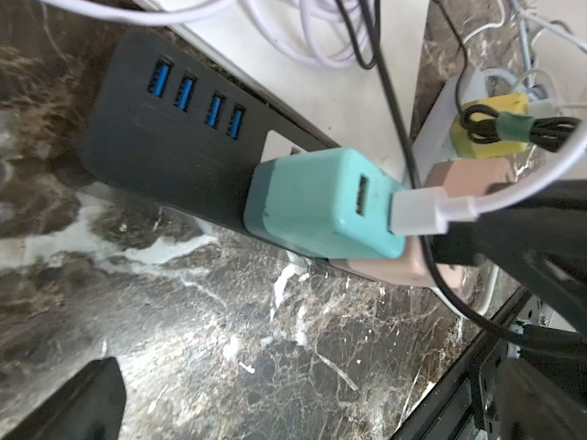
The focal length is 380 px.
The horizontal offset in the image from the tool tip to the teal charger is 0.4 cm to the right.
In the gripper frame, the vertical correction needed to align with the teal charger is 2.4 cm up.
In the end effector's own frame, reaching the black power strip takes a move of 4.2 cm to the left, 3.7 cm up and 5.5 cm forward.
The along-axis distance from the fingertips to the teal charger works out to 4.2 cm.
